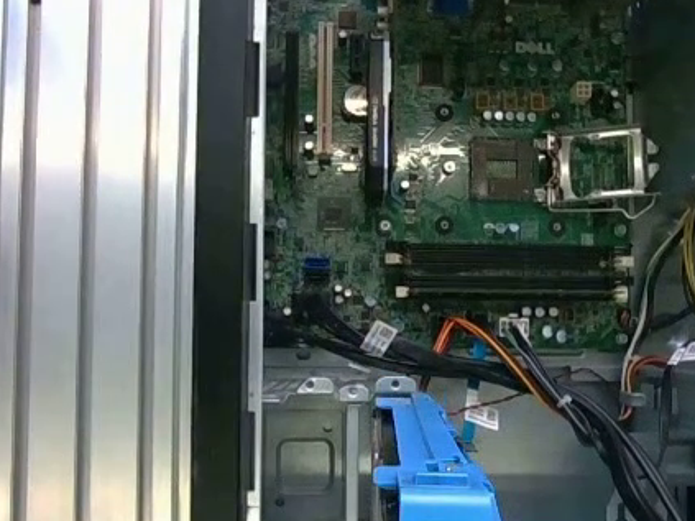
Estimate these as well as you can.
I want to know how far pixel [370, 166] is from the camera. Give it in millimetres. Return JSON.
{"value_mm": 360}
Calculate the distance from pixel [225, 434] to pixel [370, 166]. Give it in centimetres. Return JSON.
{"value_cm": 17.0}
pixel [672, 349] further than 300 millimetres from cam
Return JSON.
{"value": true}
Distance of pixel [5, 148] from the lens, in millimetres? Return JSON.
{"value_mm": 450}
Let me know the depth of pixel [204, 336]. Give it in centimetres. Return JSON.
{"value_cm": 25.9}
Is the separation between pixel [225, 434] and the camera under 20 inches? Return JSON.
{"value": true}
